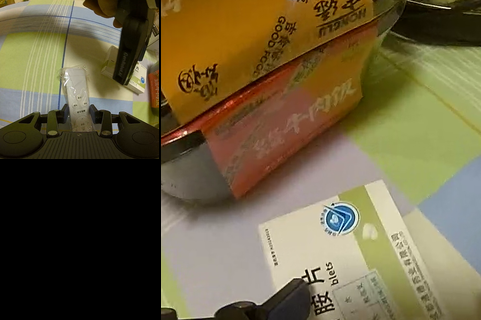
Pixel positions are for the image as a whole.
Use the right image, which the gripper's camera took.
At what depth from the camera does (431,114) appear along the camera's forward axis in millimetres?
242

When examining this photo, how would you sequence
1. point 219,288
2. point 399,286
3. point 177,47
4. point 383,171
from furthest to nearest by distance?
point 383,171 → point 219,288 → point 399,286 → point 177,47

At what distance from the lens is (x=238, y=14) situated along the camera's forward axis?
0.443 ft

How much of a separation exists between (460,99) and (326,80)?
0.359 ft

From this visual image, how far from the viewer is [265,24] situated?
0.143 meters

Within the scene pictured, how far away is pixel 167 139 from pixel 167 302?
10.6cm

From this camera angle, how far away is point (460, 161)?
216 mm

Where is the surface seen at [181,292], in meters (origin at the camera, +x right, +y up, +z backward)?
(-0.086, -0.074, -0.198)

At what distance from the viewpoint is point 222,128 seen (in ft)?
0.532

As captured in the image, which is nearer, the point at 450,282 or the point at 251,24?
the point at 251,24

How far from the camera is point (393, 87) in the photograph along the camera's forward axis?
264 mm

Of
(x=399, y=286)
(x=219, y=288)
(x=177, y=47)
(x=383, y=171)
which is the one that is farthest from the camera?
(x=383, y=171)

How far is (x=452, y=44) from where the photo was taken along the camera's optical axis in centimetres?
28.6

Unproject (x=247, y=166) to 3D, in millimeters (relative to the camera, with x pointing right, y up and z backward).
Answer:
(-40, -3, -201)

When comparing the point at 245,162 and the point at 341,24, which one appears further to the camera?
the point at 245,162

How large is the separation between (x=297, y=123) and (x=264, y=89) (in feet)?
0.147

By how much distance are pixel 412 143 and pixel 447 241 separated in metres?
0.071

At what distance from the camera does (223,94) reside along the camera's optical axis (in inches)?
5.83

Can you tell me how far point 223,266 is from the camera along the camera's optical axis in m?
0.203

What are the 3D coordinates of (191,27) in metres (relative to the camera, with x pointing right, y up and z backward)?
(-0.051, 0.050, -0.128)

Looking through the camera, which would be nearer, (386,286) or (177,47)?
(177,47)

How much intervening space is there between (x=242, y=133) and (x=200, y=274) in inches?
3.50

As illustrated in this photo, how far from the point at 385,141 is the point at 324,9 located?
0.107 m
